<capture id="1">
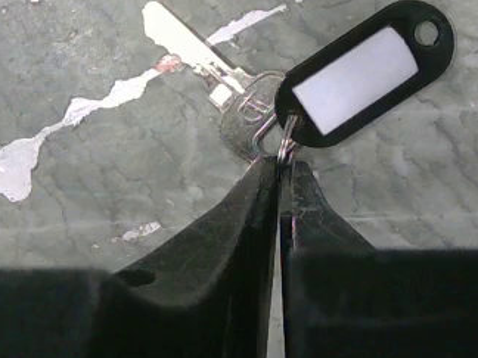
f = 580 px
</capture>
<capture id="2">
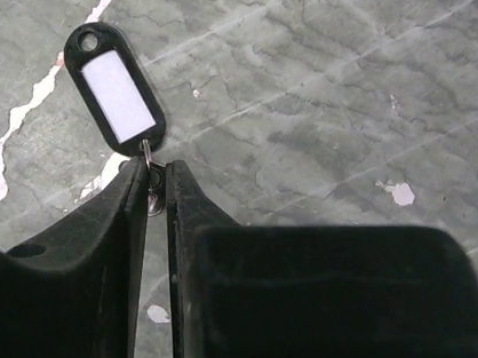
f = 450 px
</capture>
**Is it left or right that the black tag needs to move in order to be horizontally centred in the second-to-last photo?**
left

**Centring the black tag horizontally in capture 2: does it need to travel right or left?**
right

